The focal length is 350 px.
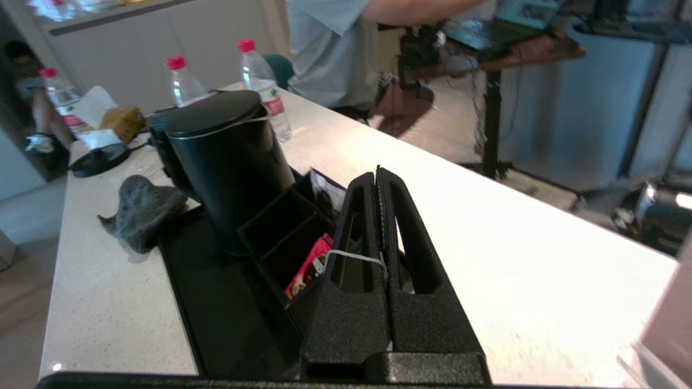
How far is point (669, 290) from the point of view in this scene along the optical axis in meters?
0.240

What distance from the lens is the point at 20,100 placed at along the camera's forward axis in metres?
3.239

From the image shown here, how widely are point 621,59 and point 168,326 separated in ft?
5.062

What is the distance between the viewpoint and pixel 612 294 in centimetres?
32.0

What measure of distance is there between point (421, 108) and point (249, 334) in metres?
1.251

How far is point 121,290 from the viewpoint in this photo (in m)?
0.476

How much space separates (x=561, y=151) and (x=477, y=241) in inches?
54.98

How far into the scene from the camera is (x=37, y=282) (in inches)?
79.35

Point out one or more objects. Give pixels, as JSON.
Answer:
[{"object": "string", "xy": [347, 254]}]

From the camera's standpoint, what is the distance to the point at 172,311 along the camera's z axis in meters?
0.426

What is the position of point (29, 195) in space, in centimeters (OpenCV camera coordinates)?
(-286.3, -1.0, 309.4)

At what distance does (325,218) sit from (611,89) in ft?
4.596

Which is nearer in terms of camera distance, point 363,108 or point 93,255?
point 93,255

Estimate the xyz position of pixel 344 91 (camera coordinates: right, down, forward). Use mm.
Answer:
(-13, -374, 1231)

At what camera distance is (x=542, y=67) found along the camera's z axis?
1.439 metres

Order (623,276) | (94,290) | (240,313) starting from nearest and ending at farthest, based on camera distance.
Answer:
(623,276)
(240,313)
(94,290)

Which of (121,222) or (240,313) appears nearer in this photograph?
(240,313)

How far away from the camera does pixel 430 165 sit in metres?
0.555
